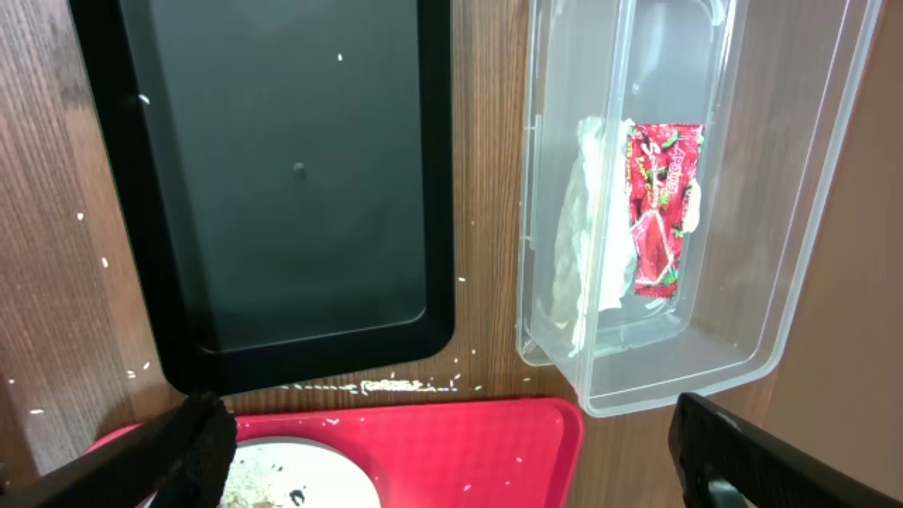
Measure how far the black tray at (284, 170) and the napkin at (586, 240) are from each other.
=> approx. 0.199 meters
Can you estimate how long the red wrapper is?
=> approx. 0.129 meters
